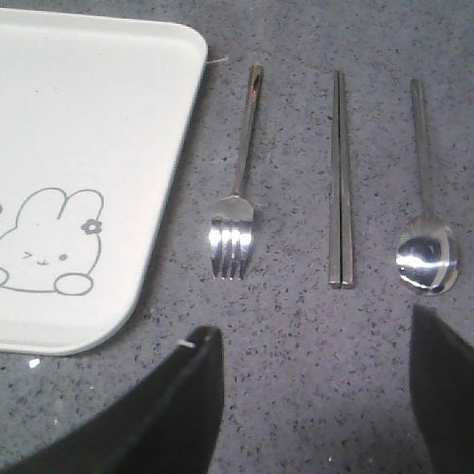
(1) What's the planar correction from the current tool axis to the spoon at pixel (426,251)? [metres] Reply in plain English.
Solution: To line the gripper up with the spoon at pixel (426,251) in its own frame, it should move 0.065 metres right and 0.046 metres down.
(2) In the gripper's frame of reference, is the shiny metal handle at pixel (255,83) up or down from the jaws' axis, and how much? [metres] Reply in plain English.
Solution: The TCP, moving up or down in gripper coordinates to center on the shiny metal handle at pixel (255,83), needs to go 0.042 metres up.
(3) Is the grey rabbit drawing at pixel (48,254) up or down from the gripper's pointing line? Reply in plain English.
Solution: In the gripper frame, the vertical direction toward the grey rabbit drawing at pixel (48,254) is down.
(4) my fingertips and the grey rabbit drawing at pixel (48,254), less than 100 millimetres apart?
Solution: No.
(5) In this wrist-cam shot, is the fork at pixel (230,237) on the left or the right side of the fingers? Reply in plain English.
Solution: The fork at pixel (230,237) is positioned to the gripper's left.
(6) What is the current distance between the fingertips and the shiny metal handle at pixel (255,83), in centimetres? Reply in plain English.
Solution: From the fingertips, the distance to the shiny metal handle at pixel (255,83) comes to 28.8 centimetres.
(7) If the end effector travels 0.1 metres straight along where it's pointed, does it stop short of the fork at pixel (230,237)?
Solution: Yes.
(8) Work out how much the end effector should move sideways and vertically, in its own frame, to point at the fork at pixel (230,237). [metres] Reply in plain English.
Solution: To center the fork at pixel (230,237) on the tool axis, the gripper moves 0.052 metres left and 0.037 metres down.
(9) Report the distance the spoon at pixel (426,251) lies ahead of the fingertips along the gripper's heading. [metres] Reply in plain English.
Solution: Projected onto the approach axis, the distance from the fingertips to the spoon at pixel (426,251) comes to 0.169 metres.
